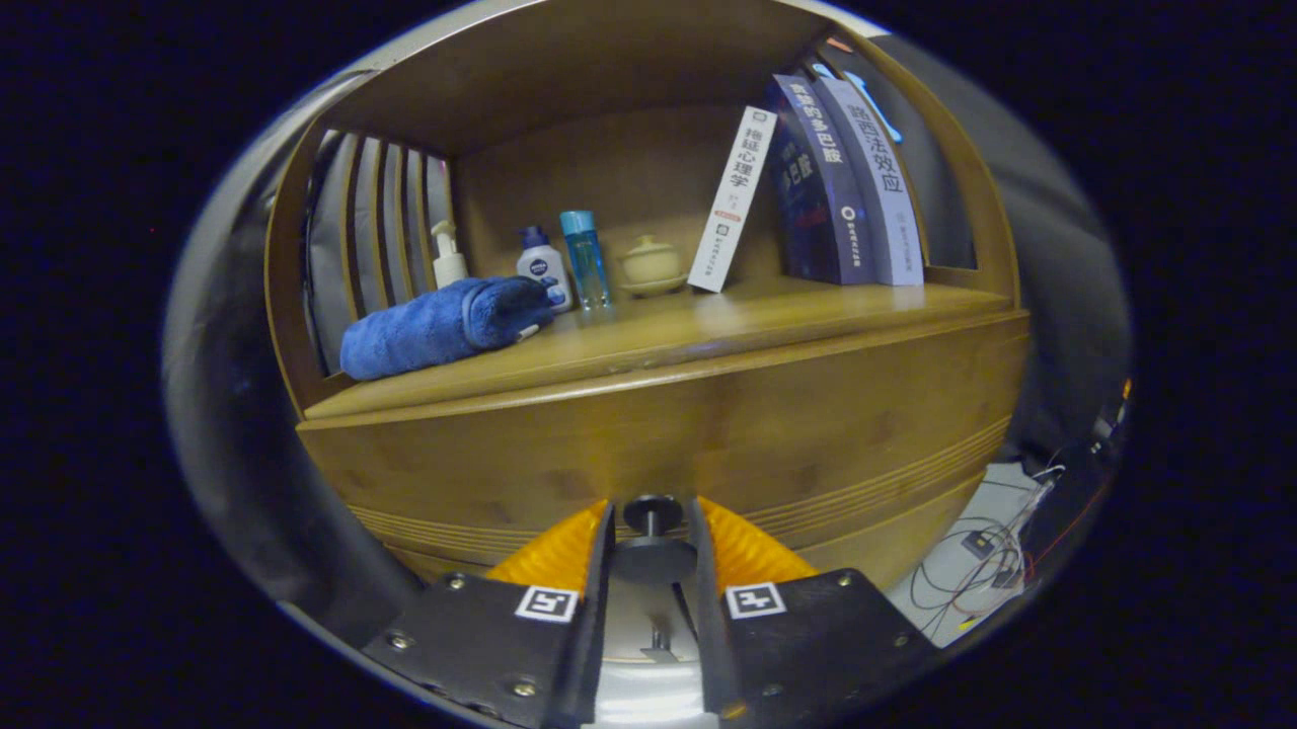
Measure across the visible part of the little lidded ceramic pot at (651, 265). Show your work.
Actual size ≈ 6.8 cm
Opposite edges: (621, 268), (681, 262)
Size in pixels = √((681 − 621)² + (268 − 262)²) = 60 px
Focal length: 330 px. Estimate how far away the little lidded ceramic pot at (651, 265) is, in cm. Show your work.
Distance from the camera = focal length × actual size / size in pixels = 330 × 6.8 / 60 = 37.4 cm
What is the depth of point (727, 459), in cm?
13.2
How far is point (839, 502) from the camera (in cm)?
14.1
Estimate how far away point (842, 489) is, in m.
0.14
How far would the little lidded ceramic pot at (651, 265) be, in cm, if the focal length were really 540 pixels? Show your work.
Distance from the camera = focal length × actual size / size in pixels = 540 × 6.8 / 60 = 61.2 cm
